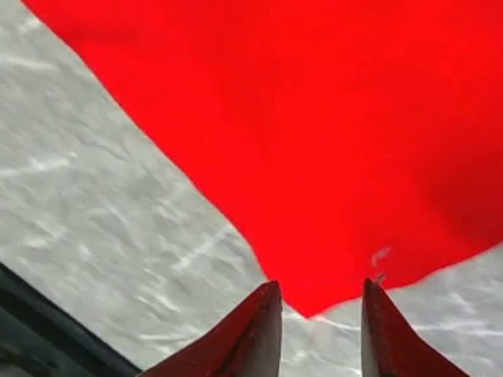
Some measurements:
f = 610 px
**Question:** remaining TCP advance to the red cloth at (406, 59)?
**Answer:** Approx. 2.5 in.

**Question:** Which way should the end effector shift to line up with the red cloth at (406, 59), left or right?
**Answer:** I'm going with right.

